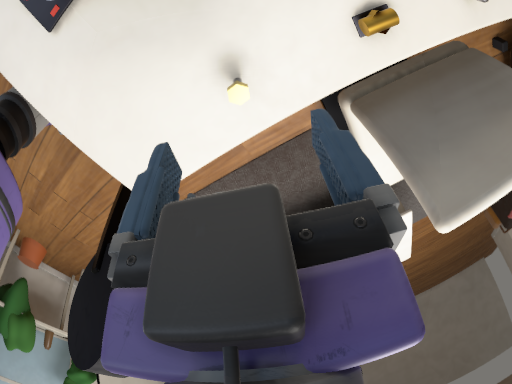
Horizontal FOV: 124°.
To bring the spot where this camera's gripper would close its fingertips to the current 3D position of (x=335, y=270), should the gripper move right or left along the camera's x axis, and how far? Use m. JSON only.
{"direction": "right", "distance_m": 0.031}

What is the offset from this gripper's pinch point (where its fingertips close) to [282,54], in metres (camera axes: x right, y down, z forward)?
(0.039, -0.119, 0.077)

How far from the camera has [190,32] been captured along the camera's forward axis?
0.20 metres

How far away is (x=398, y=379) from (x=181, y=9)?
7.06 metres

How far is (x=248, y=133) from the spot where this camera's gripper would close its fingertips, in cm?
15.6

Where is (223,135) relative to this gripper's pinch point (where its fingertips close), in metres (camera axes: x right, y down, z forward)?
(-0.033, -0.041, 0.148)

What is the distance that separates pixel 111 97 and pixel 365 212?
301mm

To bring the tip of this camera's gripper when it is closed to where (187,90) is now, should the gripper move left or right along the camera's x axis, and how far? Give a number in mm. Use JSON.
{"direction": "left", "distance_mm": 71}

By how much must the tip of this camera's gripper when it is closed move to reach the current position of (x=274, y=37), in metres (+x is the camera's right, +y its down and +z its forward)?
(0.030, -0.133, 0.062)

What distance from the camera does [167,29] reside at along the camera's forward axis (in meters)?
0.20

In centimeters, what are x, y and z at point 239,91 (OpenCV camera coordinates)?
(-1.6, -9.9, 21.7)

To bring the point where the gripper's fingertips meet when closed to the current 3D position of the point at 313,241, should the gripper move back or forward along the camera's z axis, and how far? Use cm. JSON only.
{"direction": "back", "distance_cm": 8.7}

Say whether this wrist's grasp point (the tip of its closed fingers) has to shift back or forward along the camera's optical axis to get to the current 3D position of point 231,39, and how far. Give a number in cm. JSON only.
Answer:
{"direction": "forward", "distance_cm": 6.0}

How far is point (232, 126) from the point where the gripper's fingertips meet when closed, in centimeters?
15.0

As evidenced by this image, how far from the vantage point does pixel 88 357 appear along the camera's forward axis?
1.222ft

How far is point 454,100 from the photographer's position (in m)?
0.35

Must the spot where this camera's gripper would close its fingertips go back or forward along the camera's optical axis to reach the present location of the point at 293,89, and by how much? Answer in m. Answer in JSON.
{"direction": "forward", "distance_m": 0.109}

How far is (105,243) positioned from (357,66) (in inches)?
30.53

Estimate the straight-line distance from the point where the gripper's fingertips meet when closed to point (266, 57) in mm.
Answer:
141

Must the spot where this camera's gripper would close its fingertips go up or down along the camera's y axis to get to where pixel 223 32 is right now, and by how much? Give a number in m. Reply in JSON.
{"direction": "up", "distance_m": 0.134}
